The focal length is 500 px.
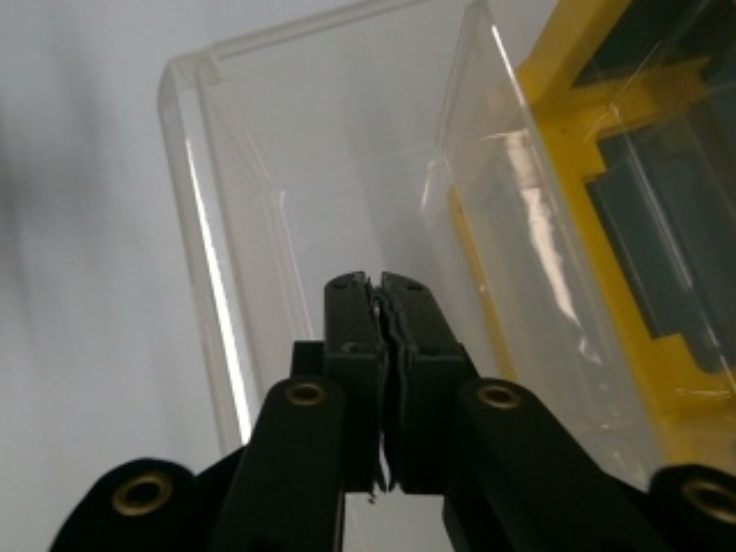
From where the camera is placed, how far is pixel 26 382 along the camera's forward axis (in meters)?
0.278

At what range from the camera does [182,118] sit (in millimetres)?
110

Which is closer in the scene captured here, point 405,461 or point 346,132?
point 405,461

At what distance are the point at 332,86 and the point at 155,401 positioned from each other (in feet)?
0.722

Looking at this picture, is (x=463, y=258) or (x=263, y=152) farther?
(x=463, y=258)

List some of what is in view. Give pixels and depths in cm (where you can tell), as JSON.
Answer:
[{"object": "clear drawer", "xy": [318, 182]}, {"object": "screw", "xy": [500, 396], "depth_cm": 7.2}]

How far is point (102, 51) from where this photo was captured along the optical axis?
1.099ft

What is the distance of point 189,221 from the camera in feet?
0.345

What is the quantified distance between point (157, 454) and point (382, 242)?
7.11 inches

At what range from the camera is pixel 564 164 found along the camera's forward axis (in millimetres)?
187

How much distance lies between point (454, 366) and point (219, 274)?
53 mm

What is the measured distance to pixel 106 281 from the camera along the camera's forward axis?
29.6 centimetres

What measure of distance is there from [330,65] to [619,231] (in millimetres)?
121

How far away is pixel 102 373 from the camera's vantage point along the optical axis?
282 millimetres

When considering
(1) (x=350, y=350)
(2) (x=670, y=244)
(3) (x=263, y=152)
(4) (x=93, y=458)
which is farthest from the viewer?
(4) (x=93, y=458)

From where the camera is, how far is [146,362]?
285mm

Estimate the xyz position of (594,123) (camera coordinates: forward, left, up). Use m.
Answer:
(0.187, -0.081, 0.055)

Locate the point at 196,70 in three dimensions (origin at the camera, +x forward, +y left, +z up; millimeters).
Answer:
(113, 40, 48)
